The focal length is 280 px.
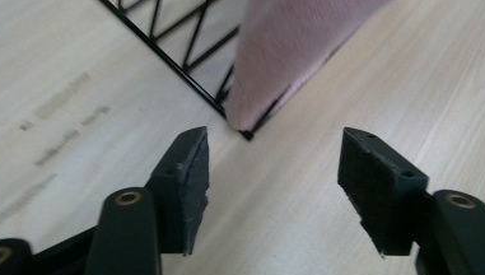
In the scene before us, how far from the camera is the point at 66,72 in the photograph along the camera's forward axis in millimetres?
183

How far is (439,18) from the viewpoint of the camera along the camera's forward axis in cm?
23.7

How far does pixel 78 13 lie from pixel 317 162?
0.20 metres

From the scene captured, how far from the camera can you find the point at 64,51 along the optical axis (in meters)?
0.19

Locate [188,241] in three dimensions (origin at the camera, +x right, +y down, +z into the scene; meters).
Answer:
(-0.015, 0.030, 0.080)

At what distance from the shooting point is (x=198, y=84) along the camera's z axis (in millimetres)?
189

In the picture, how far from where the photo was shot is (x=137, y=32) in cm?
19.5

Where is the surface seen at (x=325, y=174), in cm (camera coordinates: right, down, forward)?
(5.6, 2.5, 18.6)

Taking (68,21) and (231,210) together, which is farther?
(68,21)

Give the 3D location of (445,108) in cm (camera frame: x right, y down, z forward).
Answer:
(16.0, -2.3, 21.1)

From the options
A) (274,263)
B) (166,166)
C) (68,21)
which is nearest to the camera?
(166,166)

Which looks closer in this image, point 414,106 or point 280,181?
point 280,181

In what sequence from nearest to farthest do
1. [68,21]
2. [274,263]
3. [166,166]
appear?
[166,166], [274,263], [68,21]

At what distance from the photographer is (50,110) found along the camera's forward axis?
0.18m

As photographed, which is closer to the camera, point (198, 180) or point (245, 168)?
point (198, 180)

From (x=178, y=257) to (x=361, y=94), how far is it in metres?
0.17

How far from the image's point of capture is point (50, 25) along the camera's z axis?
0.628 feet

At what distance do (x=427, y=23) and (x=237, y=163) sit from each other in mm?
209

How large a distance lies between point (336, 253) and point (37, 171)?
18.8 cm

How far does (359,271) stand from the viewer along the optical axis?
17.1 cm

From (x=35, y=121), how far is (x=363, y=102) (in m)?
0.22

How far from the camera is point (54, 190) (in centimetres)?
16.3

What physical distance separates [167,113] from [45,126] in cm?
7.4
